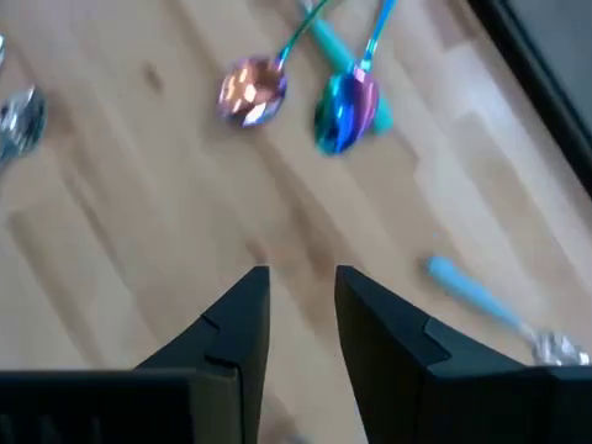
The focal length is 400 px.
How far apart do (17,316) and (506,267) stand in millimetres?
350

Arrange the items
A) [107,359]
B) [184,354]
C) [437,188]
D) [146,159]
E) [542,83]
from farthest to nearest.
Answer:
[542,83], [437,188], [146,159], [107,359], [184,354]

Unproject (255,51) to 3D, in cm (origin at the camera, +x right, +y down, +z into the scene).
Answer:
(-3.1, -12.9, 30.2)

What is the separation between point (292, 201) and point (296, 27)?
139 millimetres

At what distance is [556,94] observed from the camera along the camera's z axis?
1.154 feet

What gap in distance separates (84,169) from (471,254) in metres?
0.291

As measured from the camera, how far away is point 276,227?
0.936 ft

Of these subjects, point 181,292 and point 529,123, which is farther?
point 529,123

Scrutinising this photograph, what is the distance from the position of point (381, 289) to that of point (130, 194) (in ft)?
0.714

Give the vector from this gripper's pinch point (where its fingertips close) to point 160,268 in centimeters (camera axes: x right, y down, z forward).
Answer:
(-9.4, 1.2, 15.1)

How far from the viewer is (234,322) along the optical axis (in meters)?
0.071

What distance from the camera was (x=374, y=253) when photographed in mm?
301

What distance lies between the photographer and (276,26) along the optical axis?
31.0cm

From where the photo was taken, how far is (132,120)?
27.0 cm

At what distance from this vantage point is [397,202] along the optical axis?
1.027 feet

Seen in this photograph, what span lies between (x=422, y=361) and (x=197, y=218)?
0.746 feet

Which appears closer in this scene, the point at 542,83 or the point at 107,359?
the point at 107,359

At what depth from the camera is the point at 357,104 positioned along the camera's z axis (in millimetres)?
300

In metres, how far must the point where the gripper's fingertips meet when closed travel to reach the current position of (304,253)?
0.178

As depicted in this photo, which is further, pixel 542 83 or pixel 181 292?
pixel 542 83

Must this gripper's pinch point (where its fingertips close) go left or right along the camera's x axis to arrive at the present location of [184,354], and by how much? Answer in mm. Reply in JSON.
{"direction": "left", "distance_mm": 21}

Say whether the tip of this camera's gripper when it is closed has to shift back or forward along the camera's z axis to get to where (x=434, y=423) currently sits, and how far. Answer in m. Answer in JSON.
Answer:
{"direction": "back", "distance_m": 0.050}

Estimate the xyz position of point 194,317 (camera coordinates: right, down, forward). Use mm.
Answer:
(-67, 63, 261)

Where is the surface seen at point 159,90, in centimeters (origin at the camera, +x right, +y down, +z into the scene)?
(-9.6, -9.3, 27.8)

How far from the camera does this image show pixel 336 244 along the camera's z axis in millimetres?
295

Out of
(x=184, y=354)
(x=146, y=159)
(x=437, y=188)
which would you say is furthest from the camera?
(x=437, y=188)

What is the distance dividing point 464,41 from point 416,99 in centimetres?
7.7
